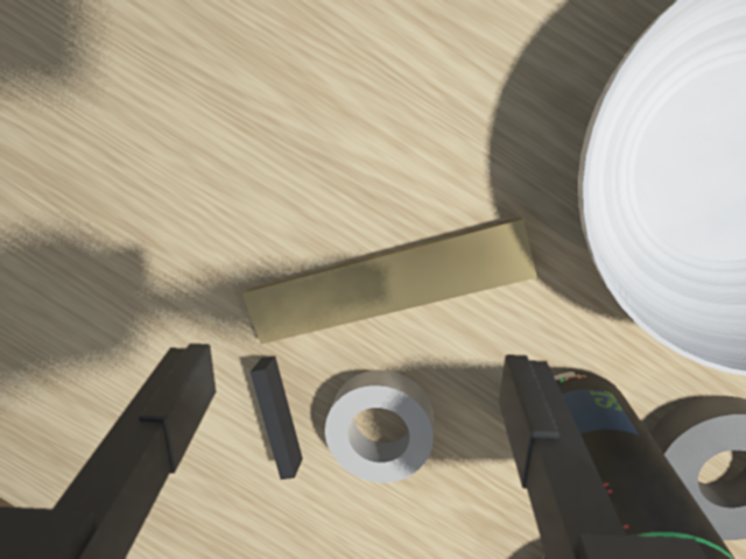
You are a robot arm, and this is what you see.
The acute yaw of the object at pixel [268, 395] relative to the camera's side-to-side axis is 78 degrees.
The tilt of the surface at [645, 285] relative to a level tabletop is 51 degrees.
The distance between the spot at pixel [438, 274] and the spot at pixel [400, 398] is 65 millimeters.
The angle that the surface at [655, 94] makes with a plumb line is 54 degrees.
